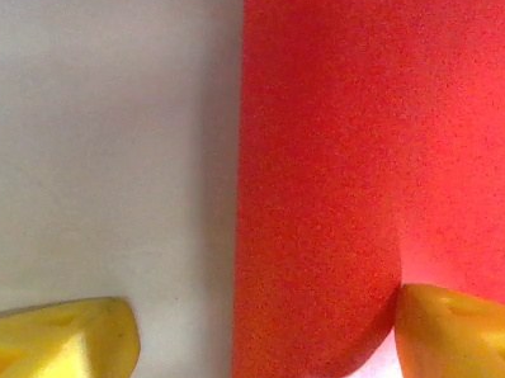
<question>With depth held fixed, what translation aligns the gripper with the sheet at pixel x=434, y=75?
Options: left 3 cm; down 4 cm | left 3 cm; up 4 cm | right 3 cm; up 4 cm | right 3 cm; down 4 cm</question>
<answer>right 3 cm; up 4 cm</answer>
<question>What's the camera depth reading for the sheet at pixel x=434, y=75?
Options: 4 cm | 17 cm | 8 cm | 35 cm</question>
<answer>8 cm</answer>
